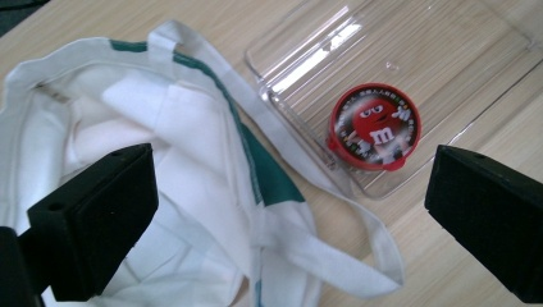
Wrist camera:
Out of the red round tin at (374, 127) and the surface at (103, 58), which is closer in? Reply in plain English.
Between the red round tin at (374, 127) and the surface at (103, 58), the one closer to the camera is the red round tin at (374, 127).
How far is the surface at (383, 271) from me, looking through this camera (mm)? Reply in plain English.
The surface at (383, 271) sits 228 mm from the camera.
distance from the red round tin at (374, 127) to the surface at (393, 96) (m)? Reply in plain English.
Taking depth into account, the red round tin at (374, 127) and the surface at (393, 96) are 0.029 m apart.
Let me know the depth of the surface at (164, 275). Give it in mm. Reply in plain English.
From the lens, the surface at (164, 275) is about 267 mm away.
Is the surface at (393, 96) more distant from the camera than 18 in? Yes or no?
no
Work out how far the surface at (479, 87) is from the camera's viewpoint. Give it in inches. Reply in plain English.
The camera is separated from the surface at (479, 87) by 11.1 in.
